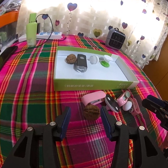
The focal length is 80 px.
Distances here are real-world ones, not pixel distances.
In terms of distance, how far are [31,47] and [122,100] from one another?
384 mm

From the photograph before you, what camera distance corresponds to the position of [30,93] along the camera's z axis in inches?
5.37

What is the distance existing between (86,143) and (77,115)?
55 millimetres

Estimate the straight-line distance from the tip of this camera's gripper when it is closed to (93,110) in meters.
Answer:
0.014

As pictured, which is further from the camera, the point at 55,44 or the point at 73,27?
the point at 73,27

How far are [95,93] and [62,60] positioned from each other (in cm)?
14.6

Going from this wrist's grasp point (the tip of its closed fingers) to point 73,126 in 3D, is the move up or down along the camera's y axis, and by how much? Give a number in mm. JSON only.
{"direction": "down", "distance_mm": 32}

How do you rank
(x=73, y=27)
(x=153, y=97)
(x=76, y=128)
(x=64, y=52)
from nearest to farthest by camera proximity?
(x=76, y=128)
(x=153, y=97)
(x=64, y=52)
(x=73, y=27)

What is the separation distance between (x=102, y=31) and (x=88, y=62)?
43.3 cm

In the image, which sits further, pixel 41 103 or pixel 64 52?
pixel 64 52

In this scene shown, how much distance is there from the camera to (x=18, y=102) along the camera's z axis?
0.116 meters

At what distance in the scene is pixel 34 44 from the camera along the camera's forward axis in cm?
26.6

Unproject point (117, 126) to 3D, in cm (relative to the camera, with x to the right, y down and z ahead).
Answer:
(3.3, 4.2, 6.5)

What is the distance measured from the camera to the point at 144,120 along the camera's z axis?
0.157m

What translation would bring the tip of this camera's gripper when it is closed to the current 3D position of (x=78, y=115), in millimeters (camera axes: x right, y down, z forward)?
(-12, 16, 7)

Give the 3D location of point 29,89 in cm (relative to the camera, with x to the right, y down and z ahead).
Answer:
(-11.6, 1.1, 14.2)

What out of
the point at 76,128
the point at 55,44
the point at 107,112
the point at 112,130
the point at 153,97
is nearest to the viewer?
the point at 112,130

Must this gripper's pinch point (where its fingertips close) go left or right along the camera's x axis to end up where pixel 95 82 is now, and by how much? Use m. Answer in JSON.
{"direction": "right", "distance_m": 0.020}

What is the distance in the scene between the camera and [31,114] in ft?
0.366

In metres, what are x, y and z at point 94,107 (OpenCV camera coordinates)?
(0.018, 0.040, 0.130)

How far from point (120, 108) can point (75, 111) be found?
10.5 centimetres

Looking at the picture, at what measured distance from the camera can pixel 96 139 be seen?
113 millimetres

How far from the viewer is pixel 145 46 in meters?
0.642

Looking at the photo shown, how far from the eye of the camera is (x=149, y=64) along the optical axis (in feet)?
2.532

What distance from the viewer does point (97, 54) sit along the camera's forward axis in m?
0.273

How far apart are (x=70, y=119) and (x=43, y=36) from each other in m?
0.404

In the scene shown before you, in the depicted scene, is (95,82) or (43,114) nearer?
(43,114)
